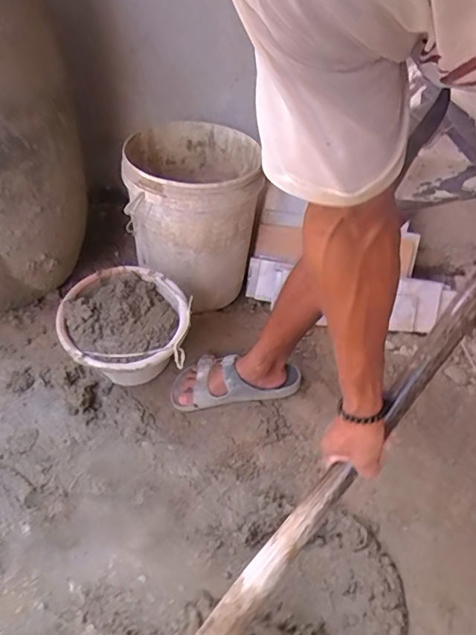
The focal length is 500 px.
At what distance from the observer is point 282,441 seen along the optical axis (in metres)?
1.009

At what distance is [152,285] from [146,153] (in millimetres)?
385

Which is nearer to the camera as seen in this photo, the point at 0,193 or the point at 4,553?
the point at 4,553

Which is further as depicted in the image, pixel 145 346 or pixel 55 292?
pixel 55 292

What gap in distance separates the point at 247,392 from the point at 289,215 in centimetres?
54.3

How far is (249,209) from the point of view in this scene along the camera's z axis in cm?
113.5

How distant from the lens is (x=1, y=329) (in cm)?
119.4

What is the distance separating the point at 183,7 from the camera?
1220mm

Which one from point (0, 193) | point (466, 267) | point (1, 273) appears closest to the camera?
point (0, 193)

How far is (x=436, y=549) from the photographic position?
0.831 metres

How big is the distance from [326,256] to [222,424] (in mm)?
662

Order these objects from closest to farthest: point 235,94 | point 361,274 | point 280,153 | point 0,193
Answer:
point 280,153 → point 361,274 → point 0,193 → point 235,94

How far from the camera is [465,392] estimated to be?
1170 mm

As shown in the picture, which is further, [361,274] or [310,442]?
[310,442]

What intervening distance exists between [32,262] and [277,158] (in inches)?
33.93

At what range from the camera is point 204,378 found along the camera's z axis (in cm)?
105.0

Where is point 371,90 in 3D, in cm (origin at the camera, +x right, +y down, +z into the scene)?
(8.3, -14.2, 31.0)

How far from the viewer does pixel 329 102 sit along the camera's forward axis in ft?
1.019

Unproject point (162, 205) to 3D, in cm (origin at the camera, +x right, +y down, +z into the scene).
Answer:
(-15.9, -23.6, 105.1)

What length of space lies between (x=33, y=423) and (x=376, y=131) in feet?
3.129

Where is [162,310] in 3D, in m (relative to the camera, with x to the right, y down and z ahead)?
(-0.156, -0.015, 1.029)

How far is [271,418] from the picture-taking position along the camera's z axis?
1.032 meters

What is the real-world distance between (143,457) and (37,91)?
2.614 feet
